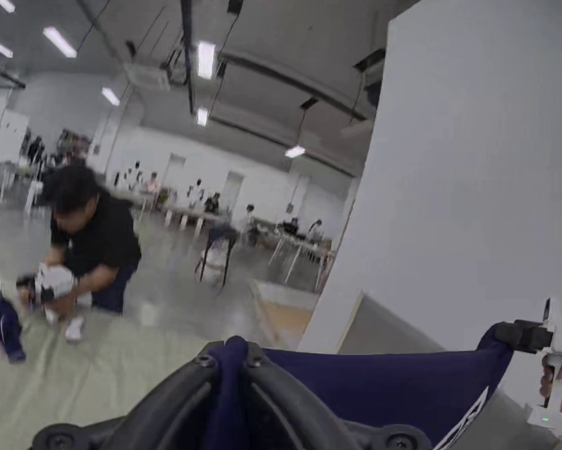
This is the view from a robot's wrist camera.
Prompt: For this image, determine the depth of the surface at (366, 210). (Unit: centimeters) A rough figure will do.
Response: Approximately 151 cm.

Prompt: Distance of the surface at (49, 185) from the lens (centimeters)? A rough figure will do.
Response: Approximately 56 cm.

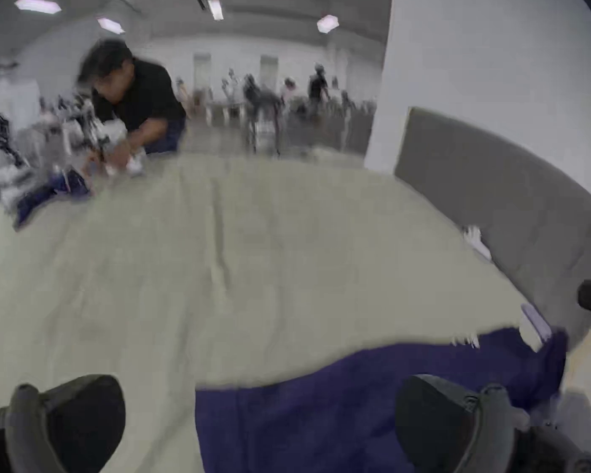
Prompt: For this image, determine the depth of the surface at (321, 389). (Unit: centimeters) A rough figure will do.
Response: Approximately 24 cm.

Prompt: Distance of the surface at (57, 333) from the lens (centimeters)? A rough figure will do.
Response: Approximately 21 cm.

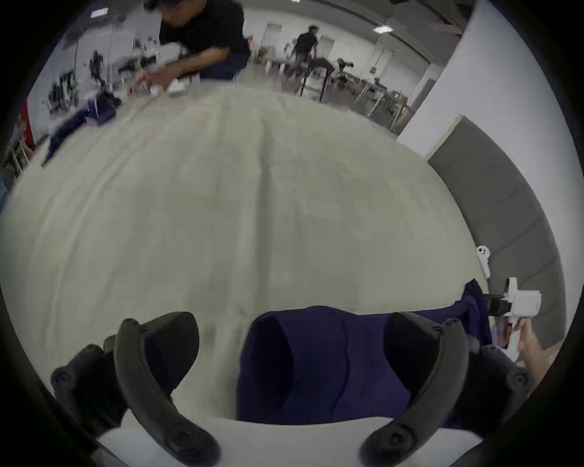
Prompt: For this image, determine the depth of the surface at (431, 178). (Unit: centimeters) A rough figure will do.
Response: Approximately 55 cm.

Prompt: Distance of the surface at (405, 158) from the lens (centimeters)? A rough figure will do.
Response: Approximately 52 cm.

